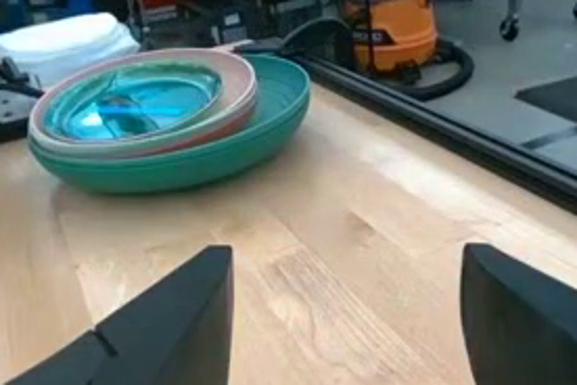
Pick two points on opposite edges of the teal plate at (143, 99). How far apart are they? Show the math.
True span ~ 15.0 cm
Edge pixels: (47, 116), (220, 87)
Span in pixels = sqrt((220 - 47)**2 + (116 - 87)**2) = 175 px
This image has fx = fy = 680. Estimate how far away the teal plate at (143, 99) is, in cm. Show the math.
Distance = focal length * true span / span in pixels = 680 * 15.0 / 175 = 58.3 cm
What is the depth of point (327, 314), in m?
0.374
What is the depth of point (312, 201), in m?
0.495
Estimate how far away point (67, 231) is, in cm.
50.2
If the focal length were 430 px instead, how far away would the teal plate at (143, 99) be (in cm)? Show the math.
Distance = focal length * true span / span in pixels = 430 * 15.0 / 175 = 36.9 cm
